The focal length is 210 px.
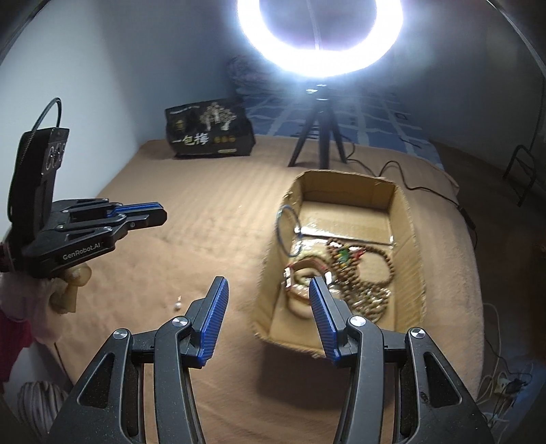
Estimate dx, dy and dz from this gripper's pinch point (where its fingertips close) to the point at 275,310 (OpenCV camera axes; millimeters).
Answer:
(7, 64, 112)

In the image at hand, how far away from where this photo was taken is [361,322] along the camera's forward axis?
0.074 m

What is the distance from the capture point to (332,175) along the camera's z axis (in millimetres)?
319

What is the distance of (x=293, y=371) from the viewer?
194 mm

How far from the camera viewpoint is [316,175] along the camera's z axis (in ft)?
1.069

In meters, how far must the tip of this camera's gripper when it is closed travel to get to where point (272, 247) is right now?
0.109

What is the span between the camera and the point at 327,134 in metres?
0.335

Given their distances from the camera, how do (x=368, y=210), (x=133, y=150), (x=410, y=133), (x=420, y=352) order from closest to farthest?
(x=420, y=352) → (x=368, y=210) → (x=410, y=133) → (x=133, y=150)

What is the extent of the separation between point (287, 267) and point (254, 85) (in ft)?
3.543

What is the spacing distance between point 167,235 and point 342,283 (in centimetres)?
30.6

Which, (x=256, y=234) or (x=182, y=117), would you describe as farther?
(x=182, y=117)

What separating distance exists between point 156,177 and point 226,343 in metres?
0.463

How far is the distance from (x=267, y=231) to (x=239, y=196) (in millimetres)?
108

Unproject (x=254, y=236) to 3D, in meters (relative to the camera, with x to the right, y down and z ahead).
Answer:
(-0.023, 0.015, 0.331)

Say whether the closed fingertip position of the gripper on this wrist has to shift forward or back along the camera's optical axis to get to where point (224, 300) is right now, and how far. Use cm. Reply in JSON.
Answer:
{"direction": "back", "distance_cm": 2.4}

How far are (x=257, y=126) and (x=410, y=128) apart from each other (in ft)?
1.913

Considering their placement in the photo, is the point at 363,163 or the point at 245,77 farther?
the point at 245,77

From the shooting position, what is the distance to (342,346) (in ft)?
0.222

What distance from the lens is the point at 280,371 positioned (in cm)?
19.6

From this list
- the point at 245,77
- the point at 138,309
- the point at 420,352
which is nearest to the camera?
the point at 420,352

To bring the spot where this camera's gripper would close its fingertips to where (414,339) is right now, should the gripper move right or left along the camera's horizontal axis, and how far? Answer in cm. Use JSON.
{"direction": "right", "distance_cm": 5.6}

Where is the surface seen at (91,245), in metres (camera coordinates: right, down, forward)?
(-0.128, 0.013, 0.111)

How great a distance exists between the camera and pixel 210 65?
0.821m

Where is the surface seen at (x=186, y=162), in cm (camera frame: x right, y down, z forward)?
(-22.5, -17.7, 52.6)

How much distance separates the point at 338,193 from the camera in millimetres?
336

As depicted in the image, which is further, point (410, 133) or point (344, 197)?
point (410, 133)

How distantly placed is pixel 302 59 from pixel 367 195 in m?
0.252
